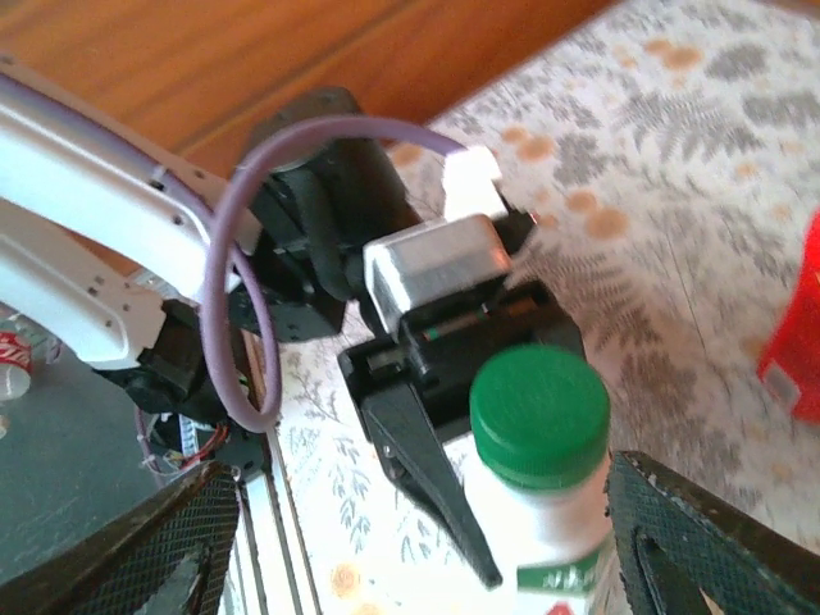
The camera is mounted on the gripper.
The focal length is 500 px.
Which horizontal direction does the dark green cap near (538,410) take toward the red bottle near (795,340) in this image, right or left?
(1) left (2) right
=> 2
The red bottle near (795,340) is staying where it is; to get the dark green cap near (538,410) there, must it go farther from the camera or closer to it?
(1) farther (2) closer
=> 1
